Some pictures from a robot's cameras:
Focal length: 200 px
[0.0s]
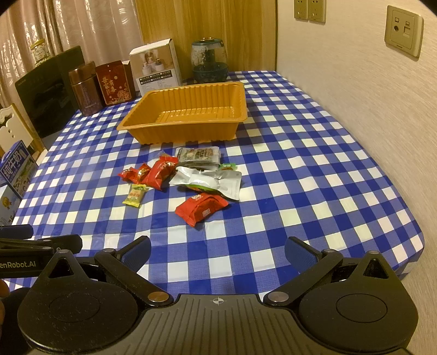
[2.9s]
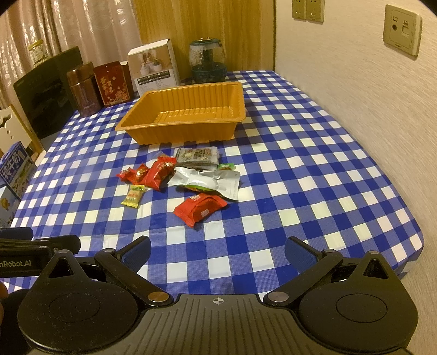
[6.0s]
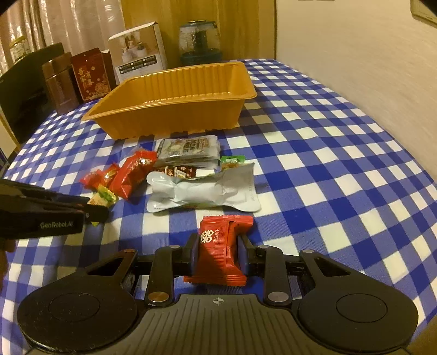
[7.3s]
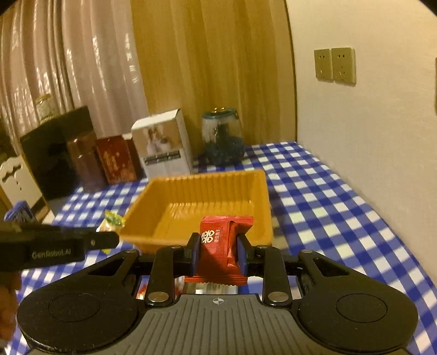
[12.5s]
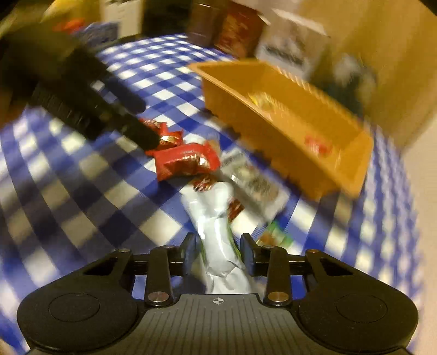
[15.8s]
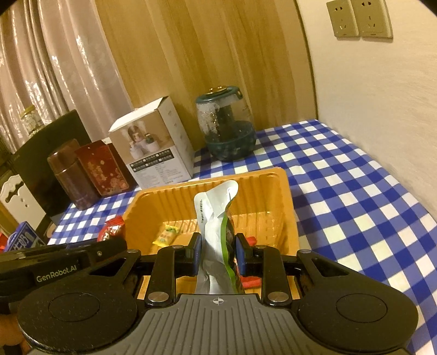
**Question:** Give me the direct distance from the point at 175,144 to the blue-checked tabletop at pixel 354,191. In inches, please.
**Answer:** 14.4

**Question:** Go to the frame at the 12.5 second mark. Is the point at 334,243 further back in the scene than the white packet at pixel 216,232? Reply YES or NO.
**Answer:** YES

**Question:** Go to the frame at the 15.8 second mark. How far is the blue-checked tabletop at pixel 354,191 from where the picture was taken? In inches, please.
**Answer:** 11.7

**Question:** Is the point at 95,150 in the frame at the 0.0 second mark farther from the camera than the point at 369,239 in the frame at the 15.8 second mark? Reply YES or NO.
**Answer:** YES

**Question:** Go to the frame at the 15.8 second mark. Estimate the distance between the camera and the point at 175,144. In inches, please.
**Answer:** 16.7

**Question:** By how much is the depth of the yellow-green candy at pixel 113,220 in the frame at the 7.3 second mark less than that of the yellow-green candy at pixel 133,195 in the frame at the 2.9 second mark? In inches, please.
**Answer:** 5.1

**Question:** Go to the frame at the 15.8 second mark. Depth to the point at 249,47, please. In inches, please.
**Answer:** 16.8

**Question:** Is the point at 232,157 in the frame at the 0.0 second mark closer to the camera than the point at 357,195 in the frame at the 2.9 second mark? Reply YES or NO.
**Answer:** NO

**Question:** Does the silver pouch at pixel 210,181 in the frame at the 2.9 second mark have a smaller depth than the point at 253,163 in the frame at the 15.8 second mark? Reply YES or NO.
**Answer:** YES

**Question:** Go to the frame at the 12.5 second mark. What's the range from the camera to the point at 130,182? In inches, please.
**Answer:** 7.3

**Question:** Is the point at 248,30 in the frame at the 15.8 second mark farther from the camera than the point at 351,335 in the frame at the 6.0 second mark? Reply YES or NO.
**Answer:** YES

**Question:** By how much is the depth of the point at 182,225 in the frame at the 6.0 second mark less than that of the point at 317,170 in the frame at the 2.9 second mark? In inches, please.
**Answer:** 5.8

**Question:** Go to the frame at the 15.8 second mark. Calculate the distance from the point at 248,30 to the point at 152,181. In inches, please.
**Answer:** 17.9

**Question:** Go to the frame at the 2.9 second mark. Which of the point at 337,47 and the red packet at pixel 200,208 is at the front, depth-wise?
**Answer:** red packet at pixel 200,208

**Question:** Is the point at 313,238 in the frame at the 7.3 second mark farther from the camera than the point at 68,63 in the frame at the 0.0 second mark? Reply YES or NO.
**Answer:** NO

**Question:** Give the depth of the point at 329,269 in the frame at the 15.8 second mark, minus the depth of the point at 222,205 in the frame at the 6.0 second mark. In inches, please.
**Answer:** -4.9

